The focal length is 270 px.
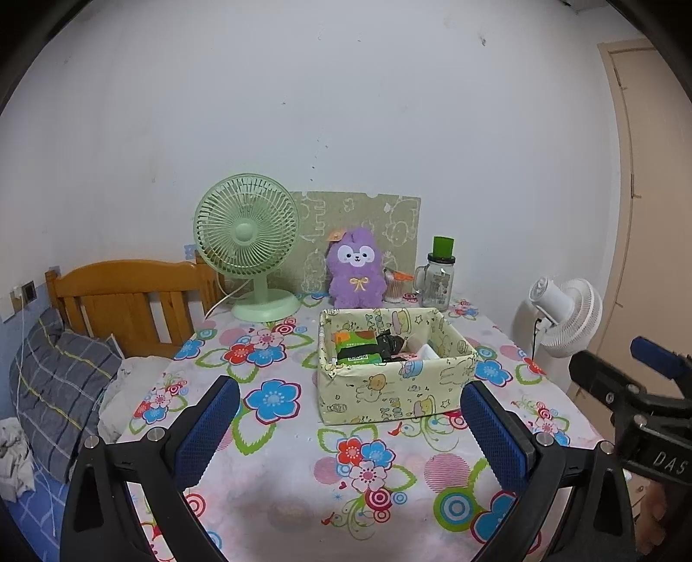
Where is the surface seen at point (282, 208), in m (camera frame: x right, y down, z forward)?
(-0.129, -0.181, 0.481)

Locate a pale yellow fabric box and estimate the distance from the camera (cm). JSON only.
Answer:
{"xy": [390, 389], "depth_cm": 29.8}

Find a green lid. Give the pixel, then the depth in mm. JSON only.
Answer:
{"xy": [443, 248], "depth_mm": 616}

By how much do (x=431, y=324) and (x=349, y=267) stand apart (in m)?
0.273

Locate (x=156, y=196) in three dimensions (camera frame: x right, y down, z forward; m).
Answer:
(-0.583, -0.320, 0.603)

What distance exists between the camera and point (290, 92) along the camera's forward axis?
544 mm

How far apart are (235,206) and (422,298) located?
501 millimetres

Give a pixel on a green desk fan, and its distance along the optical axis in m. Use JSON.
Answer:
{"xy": [248, 242], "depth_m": 0.475}

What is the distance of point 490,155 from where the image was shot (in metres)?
0.651

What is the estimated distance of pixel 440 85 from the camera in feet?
1.826

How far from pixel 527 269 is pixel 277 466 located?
969 mm

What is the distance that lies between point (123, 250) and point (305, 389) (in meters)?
0.799

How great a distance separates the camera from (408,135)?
0.622m

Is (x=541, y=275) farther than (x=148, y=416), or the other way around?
(x=541, y=275)

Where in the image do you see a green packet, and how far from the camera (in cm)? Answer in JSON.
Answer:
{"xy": [356, 345], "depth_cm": 33.4}

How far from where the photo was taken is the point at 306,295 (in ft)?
2.450

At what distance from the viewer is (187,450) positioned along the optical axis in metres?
0.063

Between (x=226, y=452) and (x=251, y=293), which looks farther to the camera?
(x=251, y=293)

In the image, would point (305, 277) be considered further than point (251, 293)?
Yes

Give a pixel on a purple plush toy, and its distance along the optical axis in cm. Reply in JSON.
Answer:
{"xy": [356, 274], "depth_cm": 63.6}

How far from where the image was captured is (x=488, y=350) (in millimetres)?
492

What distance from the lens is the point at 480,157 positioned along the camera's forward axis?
65.4 centimetres
